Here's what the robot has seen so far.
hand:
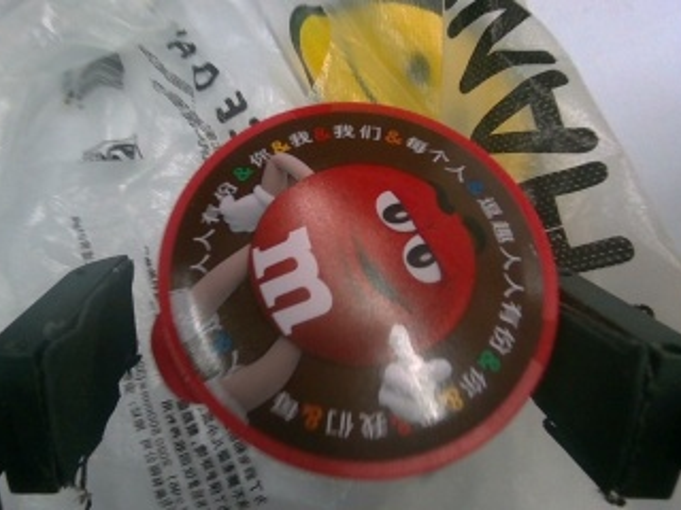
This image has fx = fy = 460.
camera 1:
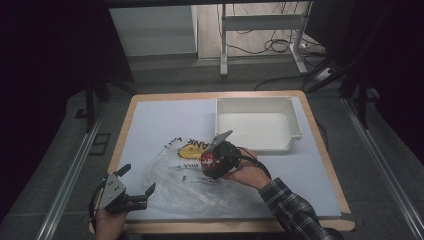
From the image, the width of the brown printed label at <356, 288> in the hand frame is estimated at 5.9 cm.
